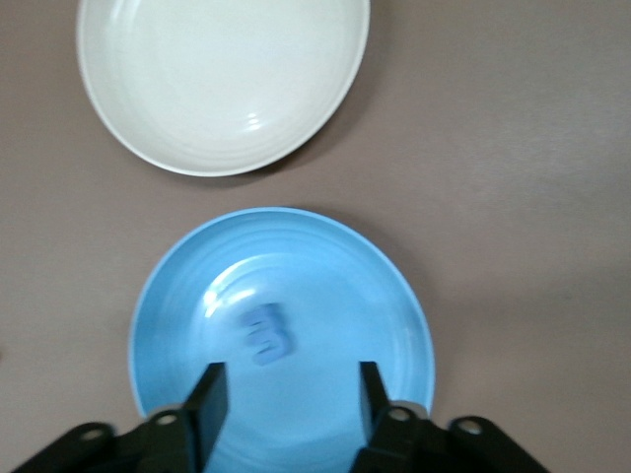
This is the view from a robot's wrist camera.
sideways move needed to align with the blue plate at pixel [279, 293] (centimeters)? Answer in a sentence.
Measured sideways from the fingers, the position of the blue plate at pixel [279, 293] is 1.5 centimeters to the left.
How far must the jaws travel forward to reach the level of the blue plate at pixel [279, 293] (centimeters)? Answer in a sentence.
Along the gripper's pointing direction, the blue plate at pixel [279, 293] lies ahead of the fingertips by 10.3 centimeters.
